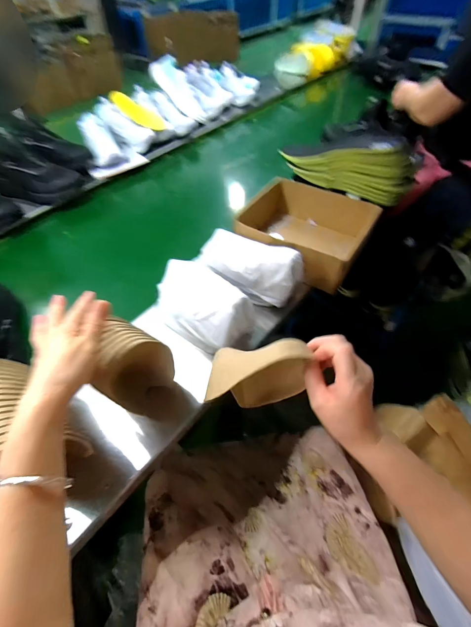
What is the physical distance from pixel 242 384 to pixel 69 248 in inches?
26.36

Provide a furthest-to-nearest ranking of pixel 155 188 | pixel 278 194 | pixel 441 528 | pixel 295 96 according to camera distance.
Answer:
pixel 295 96 > pixel 155 188 > pixel 278 194 > pixel 441 528

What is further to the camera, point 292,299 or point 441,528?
point 292,299

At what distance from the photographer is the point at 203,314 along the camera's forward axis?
48.4 centimetres

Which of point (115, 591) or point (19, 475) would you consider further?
point (115, 591)

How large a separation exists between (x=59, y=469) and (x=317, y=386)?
0.269m

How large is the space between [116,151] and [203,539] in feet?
3.650

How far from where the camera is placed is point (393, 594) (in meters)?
0.401

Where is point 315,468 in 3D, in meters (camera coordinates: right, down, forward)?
(0.171, 0.331, 0.601)

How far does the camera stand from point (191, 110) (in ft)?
3.540

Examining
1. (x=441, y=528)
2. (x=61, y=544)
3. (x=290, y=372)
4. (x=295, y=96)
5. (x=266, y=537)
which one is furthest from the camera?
(x=295, y=96)

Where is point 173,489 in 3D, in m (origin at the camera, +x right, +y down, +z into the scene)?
(-0.129, 0.365, 0.583)

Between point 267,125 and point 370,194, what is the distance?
3.163ft

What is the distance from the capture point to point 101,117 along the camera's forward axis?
38.23 inches

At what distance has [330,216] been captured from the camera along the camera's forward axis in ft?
2.319

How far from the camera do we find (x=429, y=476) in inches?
11.44

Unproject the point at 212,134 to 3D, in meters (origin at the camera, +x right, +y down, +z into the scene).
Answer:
(-0.098, -0.765, 1.200)

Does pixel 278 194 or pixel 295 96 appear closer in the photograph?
pixel 278 194

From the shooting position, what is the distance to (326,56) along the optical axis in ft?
4.591

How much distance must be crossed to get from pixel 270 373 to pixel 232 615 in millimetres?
330

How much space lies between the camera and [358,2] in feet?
4.699

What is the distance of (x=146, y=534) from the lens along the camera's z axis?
530 millimetres

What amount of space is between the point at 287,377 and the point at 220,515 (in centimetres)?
37.9
